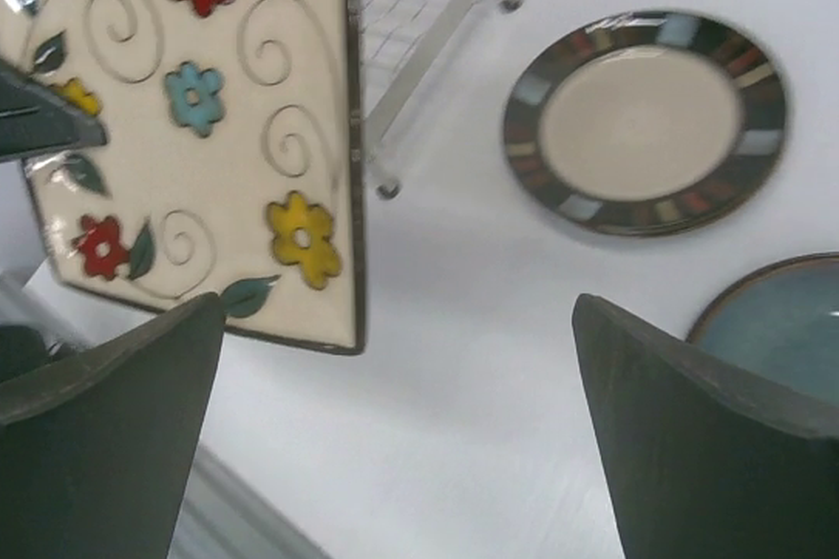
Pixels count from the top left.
Operator: Which side should I shove the square flowered plate at <183, 3> from, left or right, so it slides out of the frame across the more distant side edge? Answer in JSON.
Robot: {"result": "left"}
Operator: If the image were rotated 180 degrees, which side would the round plate at <646, 119> be on, left or right? Answer in JSON.
Robot: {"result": "left"}
